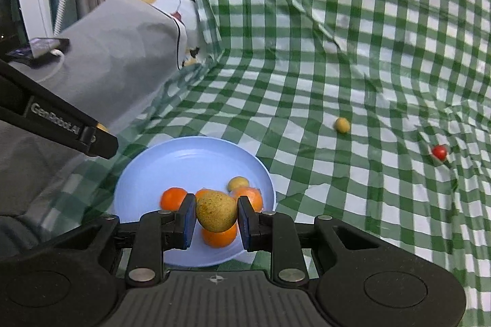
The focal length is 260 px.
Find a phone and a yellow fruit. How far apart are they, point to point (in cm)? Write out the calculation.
Phone: pixel (35, 54), depth ≈ 29.9 cm
Yellow fruit: pixel (216, 207), depth ≈ 13.1 cm
Offset across the image ≈ 32.4 cm
Depth offset = 29.9 - 13.1 = 16.8 cm
Distance = √(offset across the image² + depth offset²) = √(32.4² + 16.8²) = 36.5 cm
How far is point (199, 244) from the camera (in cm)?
26.8
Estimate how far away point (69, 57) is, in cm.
33.3
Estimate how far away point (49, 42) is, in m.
0.332
